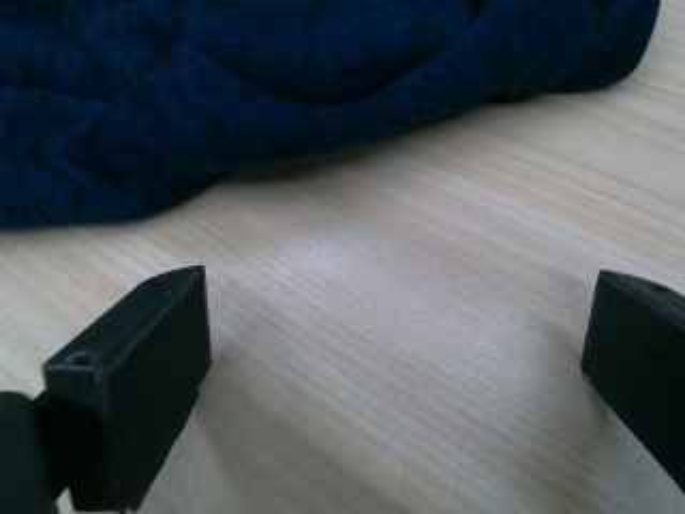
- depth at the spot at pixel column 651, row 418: 0.072 metres.
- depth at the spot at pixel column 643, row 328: 0.073 metres.
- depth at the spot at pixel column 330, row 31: 0.113 metres.
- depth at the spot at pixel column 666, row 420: 0.069 metres.
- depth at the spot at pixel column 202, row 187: 0.128 metres.
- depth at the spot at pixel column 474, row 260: 0.117 metres.
